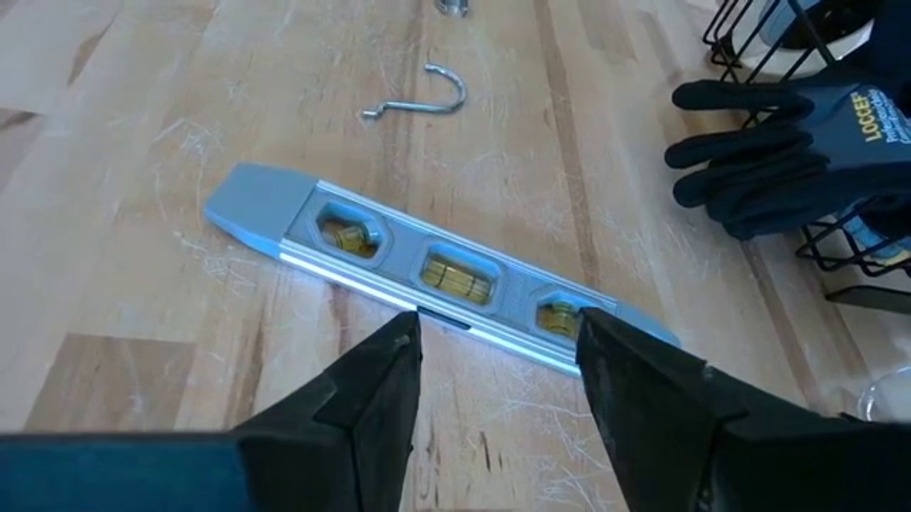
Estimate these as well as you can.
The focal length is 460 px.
**I need the approach-axis distance from the fingertips to the silver level located at (443, 270). Measure in centimetres.**
10.0 centimeters

**In this wrist-cam shot, is the silver level located at (443, 270) on the left or the right side of the fingers?**
Left

